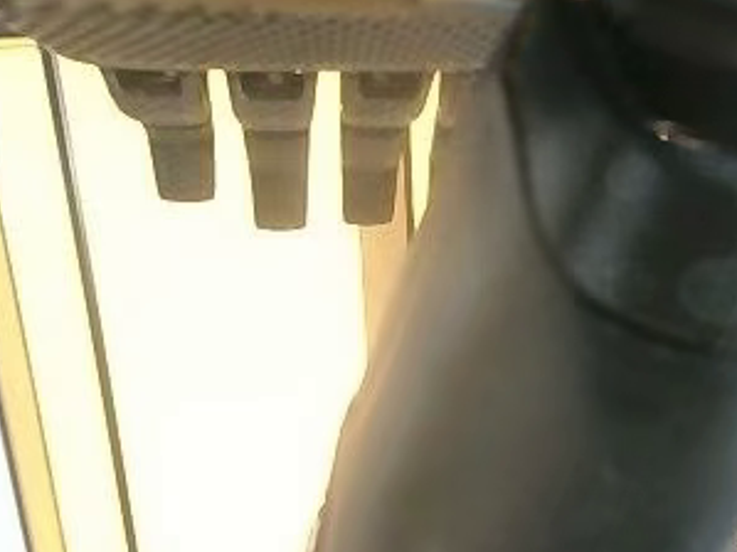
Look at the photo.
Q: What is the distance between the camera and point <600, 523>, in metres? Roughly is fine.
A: 0.06
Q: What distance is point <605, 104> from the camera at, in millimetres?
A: 51
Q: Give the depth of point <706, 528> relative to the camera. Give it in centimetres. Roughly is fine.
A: 6
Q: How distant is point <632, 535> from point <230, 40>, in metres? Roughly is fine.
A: 0.06
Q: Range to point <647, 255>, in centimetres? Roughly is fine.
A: 5
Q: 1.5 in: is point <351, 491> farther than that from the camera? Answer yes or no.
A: yes
